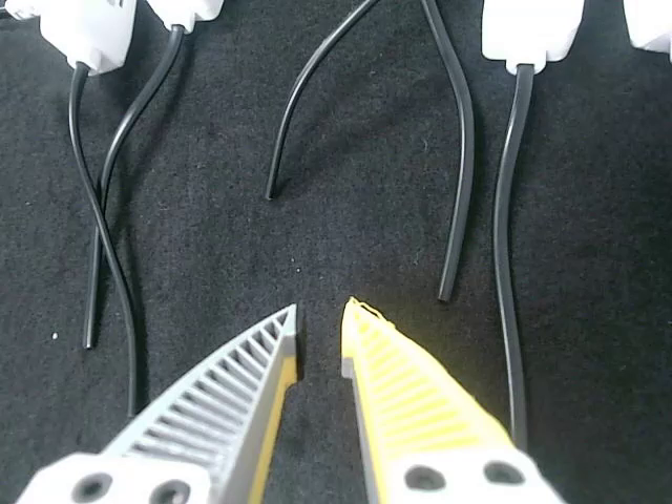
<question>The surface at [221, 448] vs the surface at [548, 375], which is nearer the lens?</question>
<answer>surface at [221, 448]</answer>
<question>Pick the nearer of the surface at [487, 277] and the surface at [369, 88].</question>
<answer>surface at [487, 277]</answer>
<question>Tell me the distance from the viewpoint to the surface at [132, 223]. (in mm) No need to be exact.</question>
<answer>181</answer>
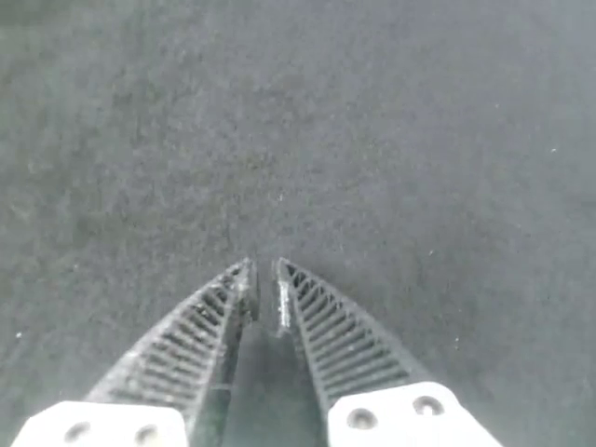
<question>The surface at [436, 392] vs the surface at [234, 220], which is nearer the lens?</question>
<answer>surface at [436, 392]</answer>
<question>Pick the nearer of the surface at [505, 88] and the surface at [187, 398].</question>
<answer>surface at [187, 398]</answer>
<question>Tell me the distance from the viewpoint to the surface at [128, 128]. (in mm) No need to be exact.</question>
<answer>149</answer>
